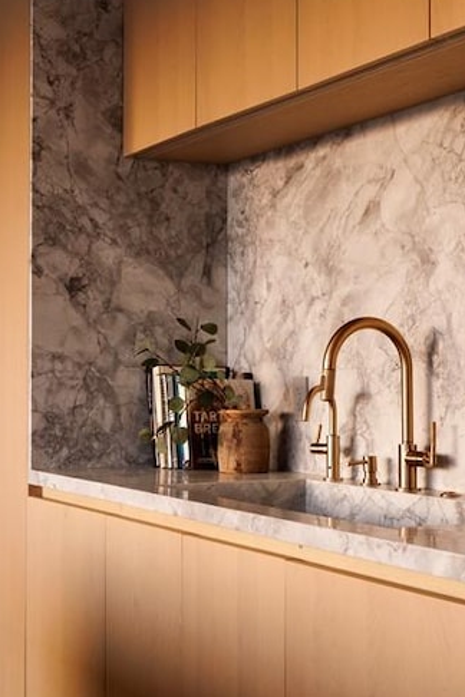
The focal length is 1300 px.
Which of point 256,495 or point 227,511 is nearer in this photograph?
point 227,511

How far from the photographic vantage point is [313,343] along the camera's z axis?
3350 millimetres

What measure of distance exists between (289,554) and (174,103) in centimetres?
147

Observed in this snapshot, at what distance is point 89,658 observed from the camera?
124 inches

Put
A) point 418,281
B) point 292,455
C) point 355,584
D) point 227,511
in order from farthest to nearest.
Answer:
point 292,455
point 418,281
point 227,511
point 355,584

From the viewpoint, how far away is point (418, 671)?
187cm

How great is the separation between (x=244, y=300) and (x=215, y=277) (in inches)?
5.5

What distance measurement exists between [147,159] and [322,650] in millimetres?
1898

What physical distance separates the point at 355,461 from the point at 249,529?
30.1 inches

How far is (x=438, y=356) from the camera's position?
9.30ft

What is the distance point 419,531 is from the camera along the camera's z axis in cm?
204

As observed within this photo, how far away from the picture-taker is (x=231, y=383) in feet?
11.6

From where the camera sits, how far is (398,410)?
9.84 feet

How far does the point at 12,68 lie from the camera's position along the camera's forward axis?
3.74 metres

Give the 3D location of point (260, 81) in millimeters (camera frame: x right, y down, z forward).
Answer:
(61, -586, 2854)

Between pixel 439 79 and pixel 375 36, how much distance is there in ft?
0.88

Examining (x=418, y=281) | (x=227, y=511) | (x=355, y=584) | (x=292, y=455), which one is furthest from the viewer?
(x=292, y=455)

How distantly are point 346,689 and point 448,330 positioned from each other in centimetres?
99

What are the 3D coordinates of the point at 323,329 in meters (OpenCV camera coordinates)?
(0.23, -0.05, 3.30)

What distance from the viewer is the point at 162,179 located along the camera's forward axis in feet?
12.2

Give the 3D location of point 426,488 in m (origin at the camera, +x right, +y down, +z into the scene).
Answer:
(0.43, 0.31, 2.85)

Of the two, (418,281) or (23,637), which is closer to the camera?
(418,281)

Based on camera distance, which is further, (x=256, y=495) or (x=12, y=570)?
(x=12, y=570)
